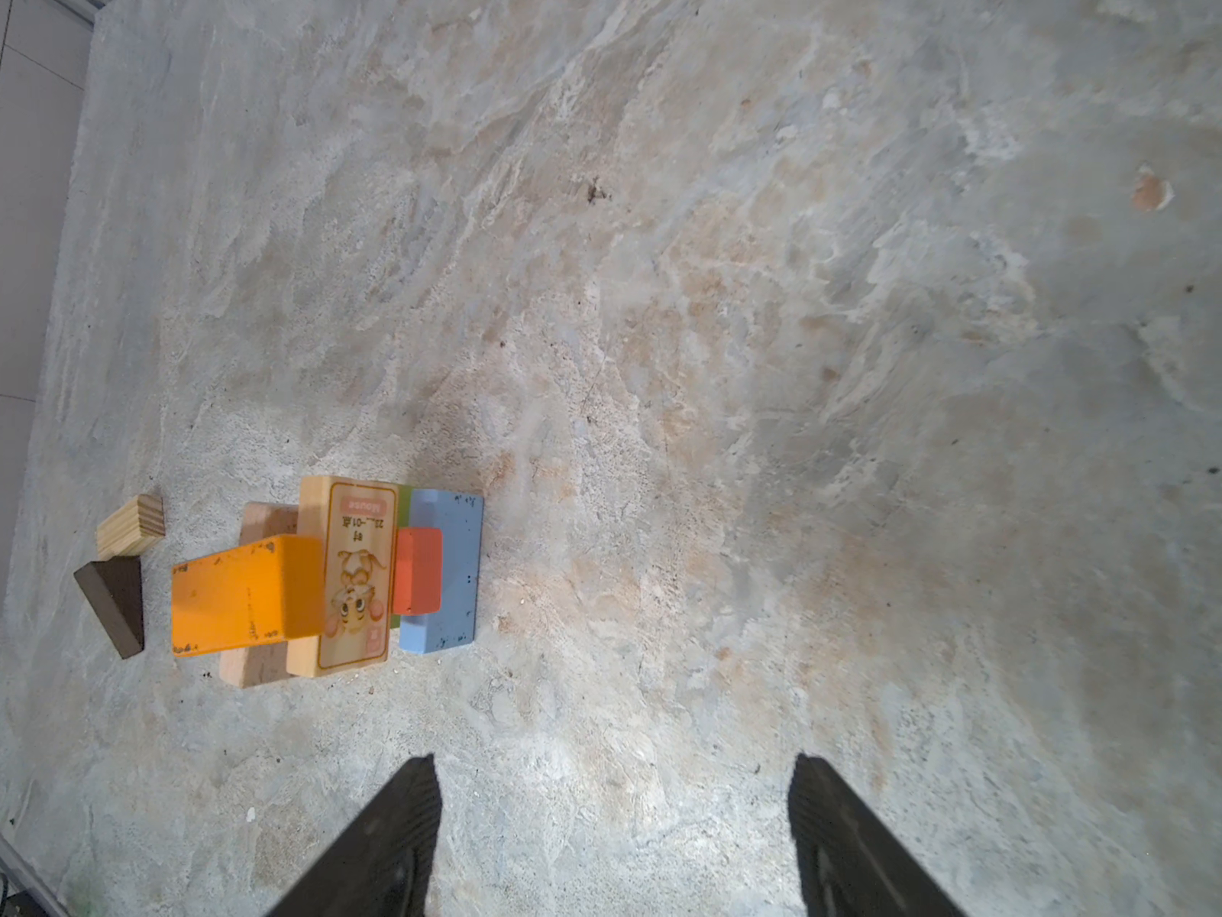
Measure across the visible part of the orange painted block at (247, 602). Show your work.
Real size ≈ 2.8 cm
Edges: (240, 547), (254, 645)
Apparent size = √((254 − 240)² + (645 − 547)²) = 99 px
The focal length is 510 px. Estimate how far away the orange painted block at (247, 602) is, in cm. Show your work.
Depth = focal length × real size ÷ apparent size = 510 × 2.8 ÷ 99 = 14.4 cm
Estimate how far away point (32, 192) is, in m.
0.515
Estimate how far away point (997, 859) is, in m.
0.139
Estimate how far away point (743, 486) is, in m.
0.178
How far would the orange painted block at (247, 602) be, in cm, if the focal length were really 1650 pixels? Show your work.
Depth = focal length × real size ÷ apparent size = 1650 × 2.8 ÷ 99 = 46.7 cm
